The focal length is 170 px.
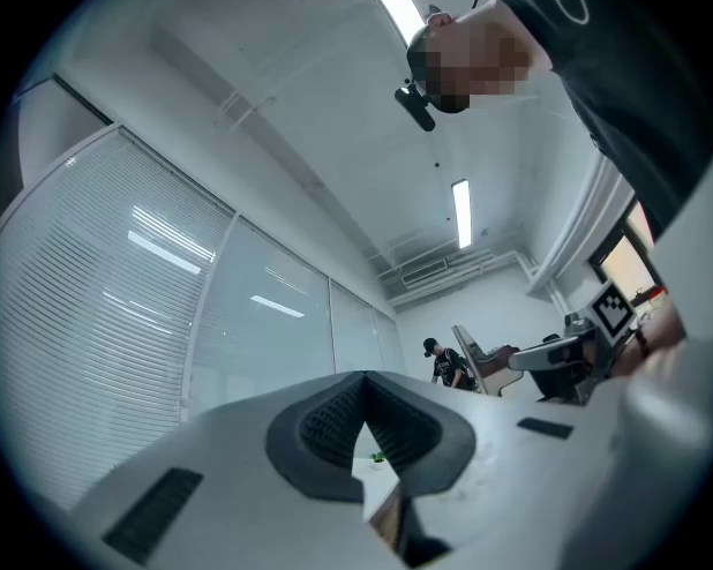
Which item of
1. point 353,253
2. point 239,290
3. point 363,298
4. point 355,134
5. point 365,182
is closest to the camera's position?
point 239,290

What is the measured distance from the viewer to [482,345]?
277.2 cm

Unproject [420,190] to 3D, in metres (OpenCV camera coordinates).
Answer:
(1.004, -1.483, 2.443)

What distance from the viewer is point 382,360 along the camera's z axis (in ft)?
7.834

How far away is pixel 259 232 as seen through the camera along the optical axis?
4.382 ft

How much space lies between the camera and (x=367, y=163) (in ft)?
6.681

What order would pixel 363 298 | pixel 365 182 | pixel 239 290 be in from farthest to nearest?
pixel 363 298, pixel 365 182, pixel 239 290

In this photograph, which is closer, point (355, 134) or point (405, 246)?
point (355, 134)

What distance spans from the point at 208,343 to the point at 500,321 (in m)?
4.126

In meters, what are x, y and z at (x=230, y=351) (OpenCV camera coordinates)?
(-0.680, 0.359, 0.790)

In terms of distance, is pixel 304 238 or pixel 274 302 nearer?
pixel 274 302

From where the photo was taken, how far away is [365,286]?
9.742ft

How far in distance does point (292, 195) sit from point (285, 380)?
2.060 m

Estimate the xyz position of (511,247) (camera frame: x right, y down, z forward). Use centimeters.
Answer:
(334.4, -80.4, 296.1)

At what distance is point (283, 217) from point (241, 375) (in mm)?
1517

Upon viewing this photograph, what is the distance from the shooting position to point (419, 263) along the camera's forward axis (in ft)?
12.565

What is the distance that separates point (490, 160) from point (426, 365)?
12.357ft

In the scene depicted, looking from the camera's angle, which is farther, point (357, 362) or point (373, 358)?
point (373, 358)

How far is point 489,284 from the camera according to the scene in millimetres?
3180

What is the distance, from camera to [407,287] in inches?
143.90

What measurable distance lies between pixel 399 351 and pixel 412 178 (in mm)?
3059

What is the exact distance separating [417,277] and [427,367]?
1862 mm

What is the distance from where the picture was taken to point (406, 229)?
10.030 feet
